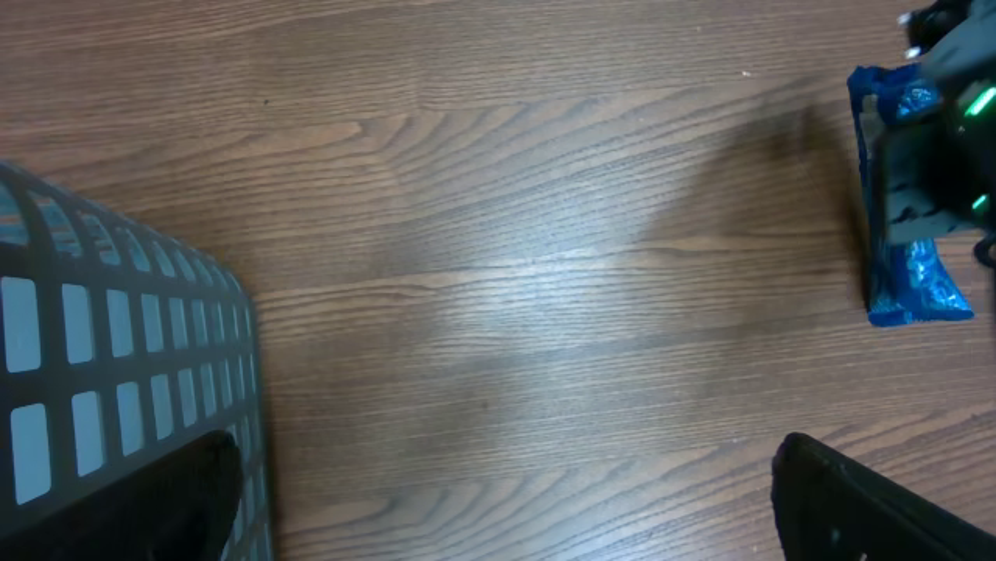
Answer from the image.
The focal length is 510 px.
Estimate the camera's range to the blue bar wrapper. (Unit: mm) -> 358 mm, roughly.
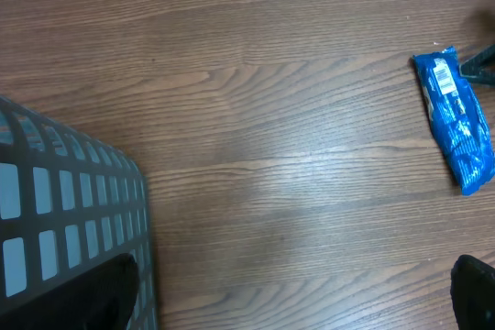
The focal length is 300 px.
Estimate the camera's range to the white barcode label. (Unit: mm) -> 381 mm, roughly.
